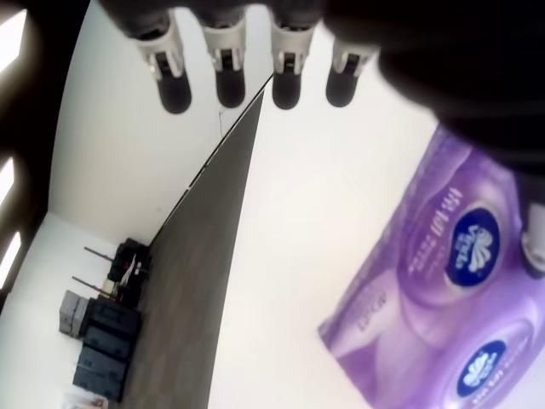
How far does the spot at pixel (x=112, y=35) lie from the point of view of this shot?
About 2.83m
